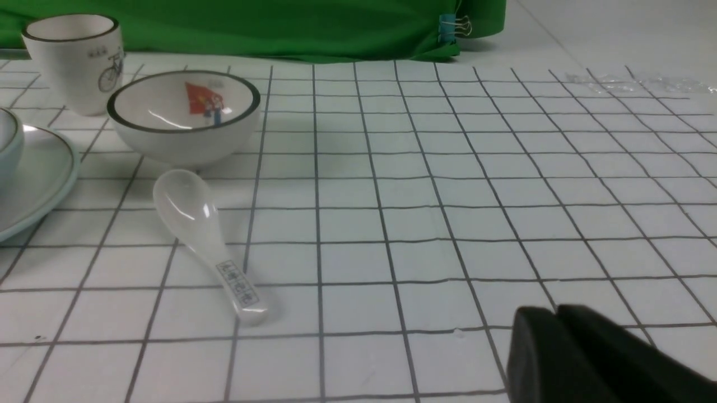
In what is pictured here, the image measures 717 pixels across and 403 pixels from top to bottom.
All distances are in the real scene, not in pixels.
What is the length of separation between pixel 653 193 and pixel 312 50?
1.328 feet

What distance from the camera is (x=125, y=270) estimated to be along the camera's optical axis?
1.059ft

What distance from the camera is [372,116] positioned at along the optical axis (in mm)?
513

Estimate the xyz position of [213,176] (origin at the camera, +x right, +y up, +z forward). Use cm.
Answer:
(-12.6, 2.8, 41.1)

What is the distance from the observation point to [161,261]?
0.330 meters

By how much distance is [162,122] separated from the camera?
434mm

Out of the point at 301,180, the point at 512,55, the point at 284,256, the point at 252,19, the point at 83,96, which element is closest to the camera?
the point at 284,256

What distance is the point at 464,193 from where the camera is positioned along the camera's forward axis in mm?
413

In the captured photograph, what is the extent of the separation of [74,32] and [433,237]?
1.240ft

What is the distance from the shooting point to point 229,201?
0.385 m

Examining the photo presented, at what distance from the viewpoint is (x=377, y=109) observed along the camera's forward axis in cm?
52.3

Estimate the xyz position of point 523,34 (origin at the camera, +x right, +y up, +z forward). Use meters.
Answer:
(0.226, 0.258, 0.747)

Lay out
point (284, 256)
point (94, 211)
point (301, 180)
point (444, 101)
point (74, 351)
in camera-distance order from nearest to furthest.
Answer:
point (74, 351) → point (284, 256) → point (94, 211) → point (301, 180) → point (444, 101)

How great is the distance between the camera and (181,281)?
1.041ft

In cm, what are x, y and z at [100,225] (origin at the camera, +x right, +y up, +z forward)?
(-18.7, -1.0, 35.5)

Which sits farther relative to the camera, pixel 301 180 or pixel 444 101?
pixel 444 101

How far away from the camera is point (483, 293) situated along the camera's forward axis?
32.4cm

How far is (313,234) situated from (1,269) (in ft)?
0.642

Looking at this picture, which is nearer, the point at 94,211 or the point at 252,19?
the point at 94,211

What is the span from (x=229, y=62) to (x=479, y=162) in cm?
32.8

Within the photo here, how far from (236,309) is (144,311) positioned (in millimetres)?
54

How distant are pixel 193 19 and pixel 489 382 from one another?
52.7cm
